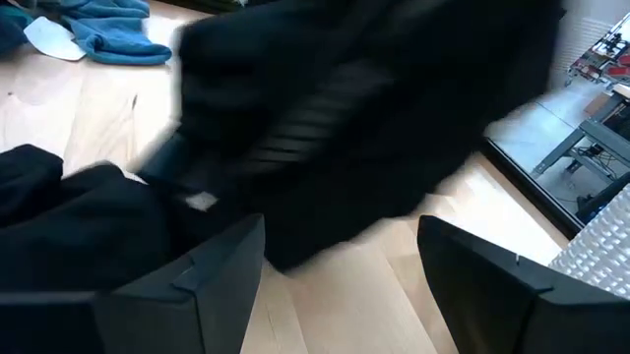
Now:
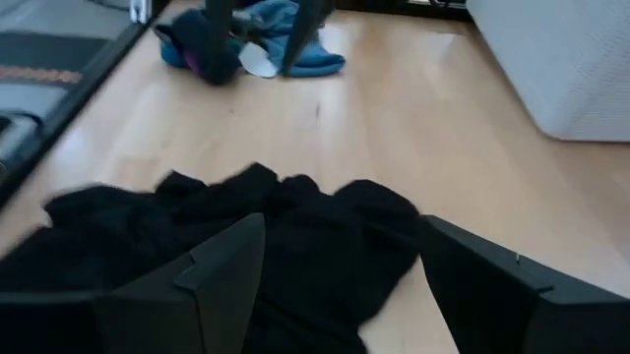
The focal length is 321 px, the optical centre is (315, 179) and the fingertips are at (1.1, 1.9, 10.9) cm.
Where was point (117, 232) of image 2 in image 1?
out of view
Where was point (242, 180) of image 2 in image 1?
[8, 164]
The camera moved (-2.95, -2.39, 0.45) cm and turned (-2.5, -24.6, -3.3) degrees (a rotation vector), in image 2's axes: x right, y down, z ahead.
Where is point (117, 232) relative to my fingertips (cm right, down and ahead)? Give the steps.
Match in image 1: out of view, so can't triangulate
Depth by eye ≈ 17.7 cm
Right of the camera = (x - centre x) · depth / focal length = (117 - 315) · 17.7 / 321 = -10.9 cm
Down from the camera = (y - centre y) · depth / focal length = (232 - 179) · 17.7 / 321 = 2.9 cm
From the fingertips = (right, down, depth) - fingertips = (-10.9, 2.9, 17.7) - (1.1, 1.9, 10.9) = (-12.0, 1.0, 6.8) cm
Between the fingers? no
